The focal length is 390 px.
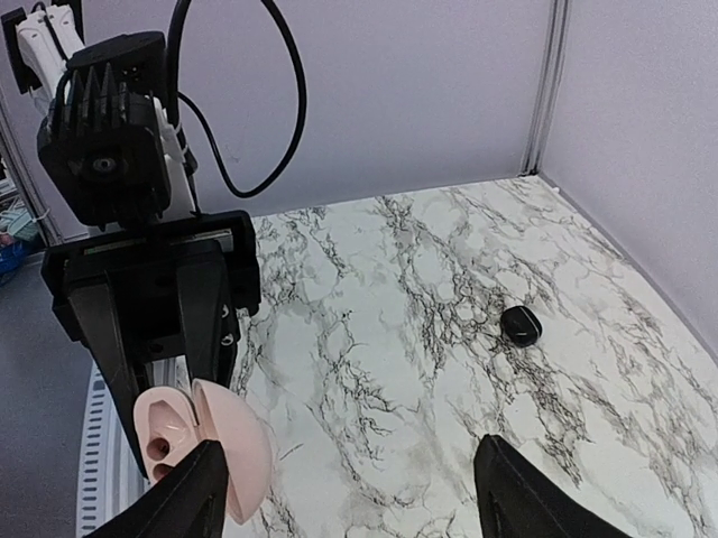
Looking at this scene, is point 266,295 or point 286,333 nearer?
point 286,333

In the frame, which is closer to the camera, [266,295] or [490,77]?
[266,295]

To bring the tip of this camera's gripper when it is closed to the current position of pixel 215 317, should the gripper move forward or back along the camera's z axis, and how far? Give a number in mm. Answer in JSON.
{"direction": "forward", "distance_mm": 44}

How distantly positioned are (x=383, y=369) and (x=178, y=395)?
13.14 inches

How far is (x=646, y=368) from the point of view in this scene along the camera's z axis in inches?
15.33

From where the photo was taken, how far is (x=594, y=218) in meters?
0.647

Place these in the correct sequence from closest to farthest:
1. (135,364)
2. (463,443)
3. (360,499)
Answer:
(135,364)
(360,499)
(463,443)

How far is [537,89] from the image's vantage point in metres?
0.691

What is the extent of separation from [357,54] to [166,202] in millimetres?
562

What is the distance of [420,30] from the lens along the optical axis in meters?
0.566

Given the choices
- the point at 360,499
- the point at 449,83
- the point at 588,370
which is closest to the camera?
the point at 360,499

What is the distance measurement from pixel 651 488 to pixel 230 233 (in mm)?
465

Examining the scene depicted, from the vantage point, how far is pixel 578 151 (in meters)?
0.654

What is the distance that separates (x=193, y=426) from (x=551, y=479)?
1.187 ft

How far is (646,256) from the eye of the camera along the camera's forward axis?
0.529 metres

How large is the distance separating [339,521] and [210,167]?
22.48 inches

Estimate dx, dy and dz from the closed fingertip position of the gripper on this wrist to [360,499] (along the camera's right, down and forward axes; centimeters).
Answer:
(0.9, 16.2, 21.8)

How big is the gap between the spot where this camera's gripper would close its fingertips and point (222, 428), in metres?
0.038

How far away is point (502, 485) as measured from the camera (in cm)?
7.8

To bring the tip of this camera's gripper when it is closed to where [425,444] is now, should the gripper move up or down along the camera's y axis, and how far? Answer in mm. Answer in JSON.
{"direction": "down", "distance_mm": 125}

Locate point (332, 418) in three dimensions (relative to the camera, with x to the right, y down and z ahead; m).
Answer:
(-0.018, 0.156, 0.377)

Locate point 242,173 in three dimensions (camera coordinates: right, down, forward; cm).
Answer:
(-19.0, -16.6, 65.8)

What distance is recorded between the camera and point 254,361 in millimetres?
430

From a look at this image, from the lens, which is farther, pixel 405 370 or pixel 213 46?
pixel 213 46

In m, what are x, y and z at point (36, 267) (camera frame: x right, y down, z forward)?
(-0.596, 0.002, 0.569)

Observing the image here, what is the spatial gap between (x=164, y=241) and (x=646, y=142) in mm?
682

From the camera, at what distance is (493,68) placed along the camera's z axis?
2.106 ft
